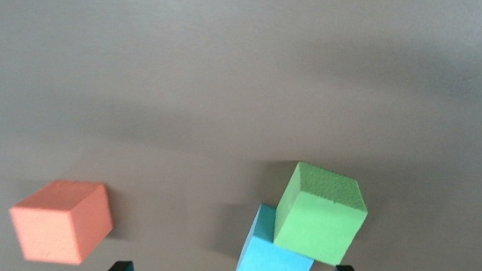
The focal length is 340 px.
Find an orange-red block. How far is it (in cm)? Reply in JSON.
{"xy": [62, 220], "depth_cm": 31.5}
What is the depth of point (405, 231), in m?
0.346
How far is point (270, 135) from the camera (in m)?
0.324
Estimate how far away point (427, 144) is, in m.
0.310
